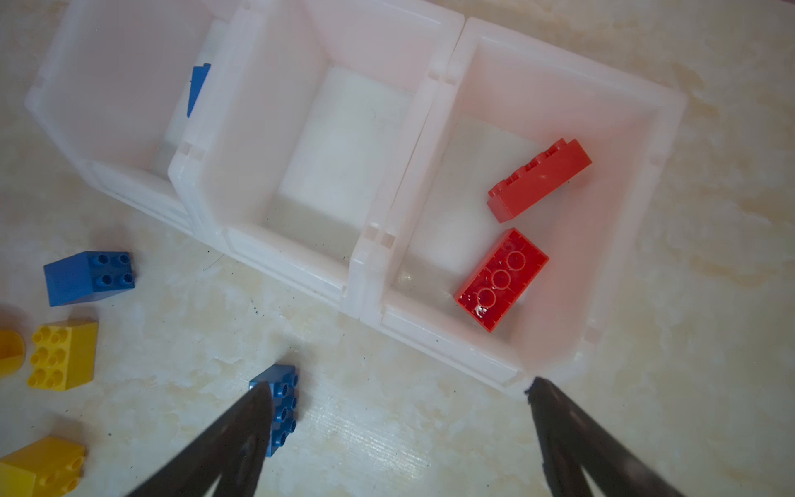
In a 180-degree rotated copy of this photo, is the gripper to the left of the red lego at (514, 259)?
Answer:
no
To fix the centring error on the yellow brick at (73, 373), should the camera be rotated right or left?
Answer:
left
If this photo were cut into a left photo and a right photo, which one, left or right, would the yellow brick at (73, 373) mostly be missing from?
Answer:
right
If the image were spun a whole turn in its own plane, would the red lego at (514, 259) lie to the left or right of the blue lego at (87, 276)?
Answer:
right
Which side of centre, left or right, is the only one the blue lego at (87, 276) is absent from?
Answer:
right
